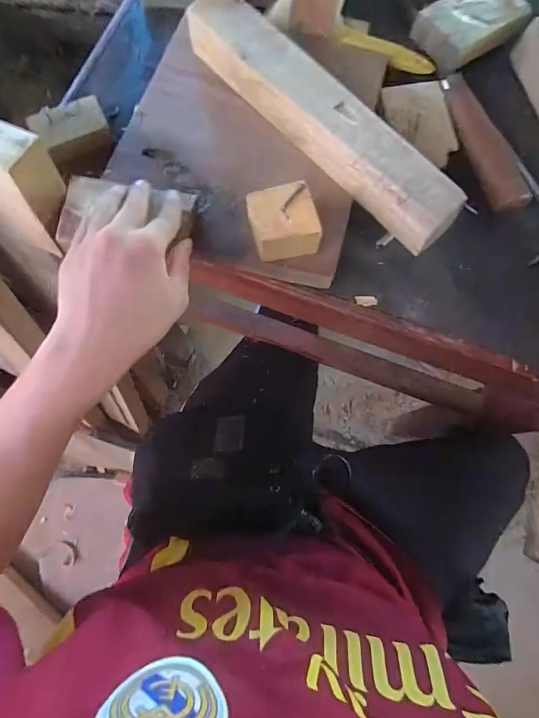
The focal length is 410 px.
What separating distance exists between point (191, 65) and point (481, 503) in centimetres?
58.2

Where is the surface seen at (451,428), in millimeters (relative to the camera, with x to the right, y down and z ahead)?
(231, 87, 528)

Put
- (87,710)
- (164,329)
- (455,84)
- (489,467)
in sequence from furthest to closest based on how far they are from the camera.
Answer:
(489,467), (455,84), (164,329), (87,710)

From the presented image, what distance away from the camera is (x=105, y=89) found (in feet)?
1.37

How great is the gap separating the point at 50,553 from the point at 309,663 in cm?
89.2

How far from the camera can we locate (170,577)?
1.070 ft

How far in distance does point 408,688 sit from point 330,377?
811mm

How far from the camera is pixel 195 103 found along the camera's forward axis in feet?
1.26

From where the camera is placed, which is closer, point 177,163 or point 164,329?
point 164,329

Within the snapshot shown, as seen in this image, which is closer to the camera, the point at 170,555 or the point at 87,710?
the point at 87,710

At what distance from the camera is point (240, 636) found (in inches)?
10.82

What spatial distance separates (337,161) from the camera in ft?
1.12

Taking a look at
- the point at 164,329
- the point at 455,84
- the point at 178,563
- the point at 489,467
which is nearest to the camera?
the point at 164,329

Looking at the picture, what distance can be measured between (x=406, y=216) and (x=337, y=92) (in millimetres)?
124

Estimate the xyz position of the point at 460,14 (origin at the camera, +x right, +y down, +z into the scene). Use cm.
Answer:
(18.4, -33.4, 38.3)

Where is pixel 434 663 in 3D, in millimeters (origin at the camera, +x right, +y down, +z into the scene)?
(111, 205, 287)

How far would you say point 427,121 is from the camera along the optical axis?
1.267 feet

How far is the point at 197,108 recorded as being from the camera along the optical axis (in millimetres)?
384

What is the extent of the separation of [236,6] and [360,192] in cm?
20.9

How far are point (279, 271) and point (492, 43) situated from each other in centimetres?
31.3

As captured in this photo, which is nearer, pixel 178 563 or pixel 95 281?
pixel 95 281

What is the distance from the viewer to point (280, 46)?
1.153ft

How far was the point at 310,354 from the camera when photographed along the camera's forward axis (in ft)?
1.90
